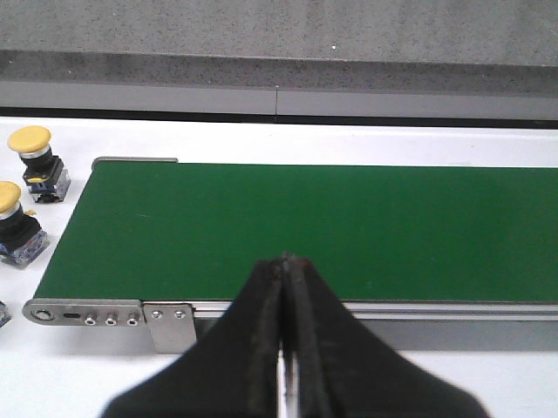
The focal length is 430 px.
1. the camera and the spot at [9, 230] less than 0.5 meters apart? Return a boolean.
True
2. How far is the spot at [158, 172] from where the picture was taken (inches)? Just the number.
15.6
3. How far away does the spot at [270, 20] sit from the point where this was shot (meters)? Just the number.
0.587
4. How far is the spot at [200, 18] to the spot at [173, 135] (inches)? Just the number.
6.6
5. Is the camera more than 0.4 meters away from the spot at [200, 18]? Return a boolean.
True
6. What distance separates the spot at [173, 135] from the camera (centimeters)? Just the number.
55.1
